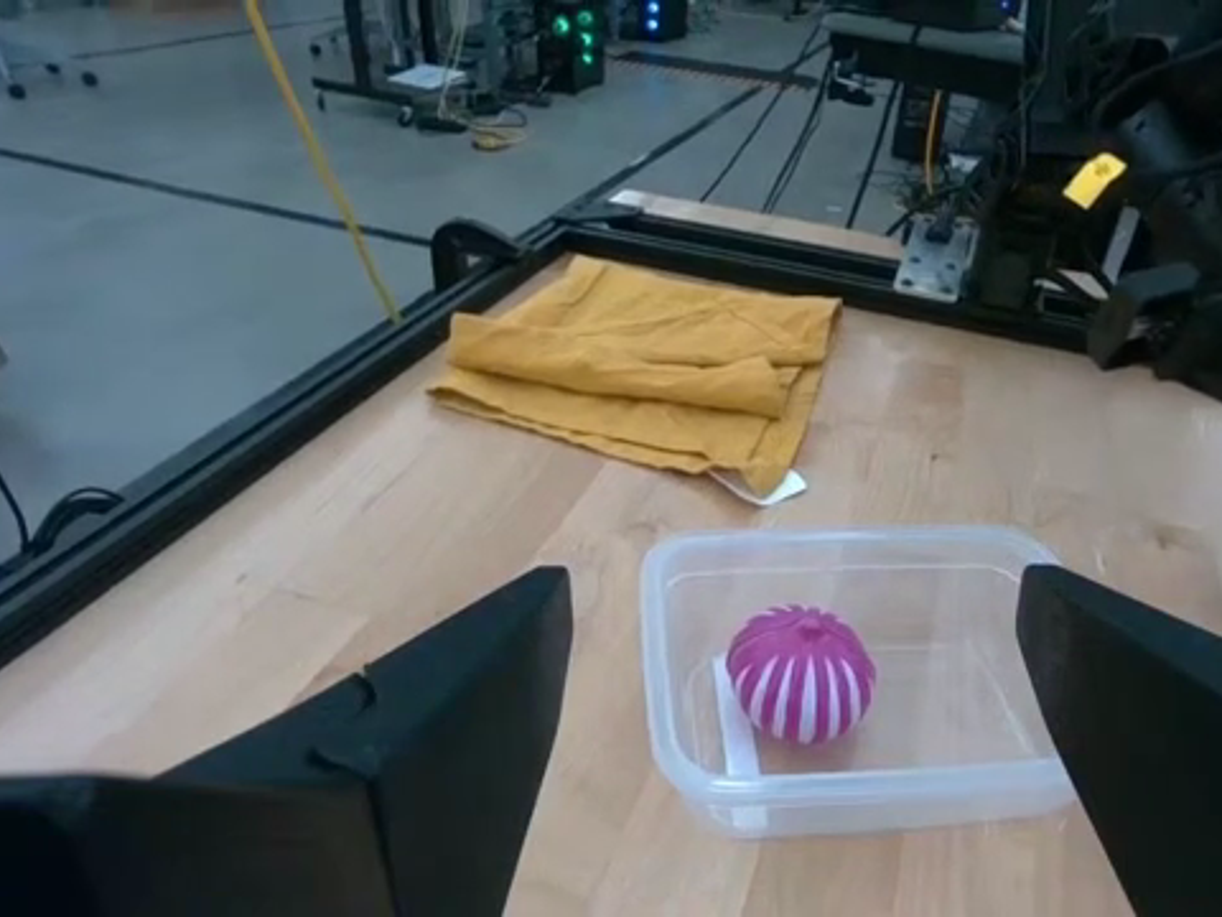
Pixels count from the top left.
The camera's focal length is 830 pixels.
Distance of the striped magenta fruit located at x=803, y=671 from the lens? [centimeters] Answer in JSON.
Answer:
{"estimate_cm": 30.4}
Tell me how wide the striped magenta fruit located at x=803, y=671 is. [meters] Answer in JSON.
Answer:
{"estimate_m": 0.050}
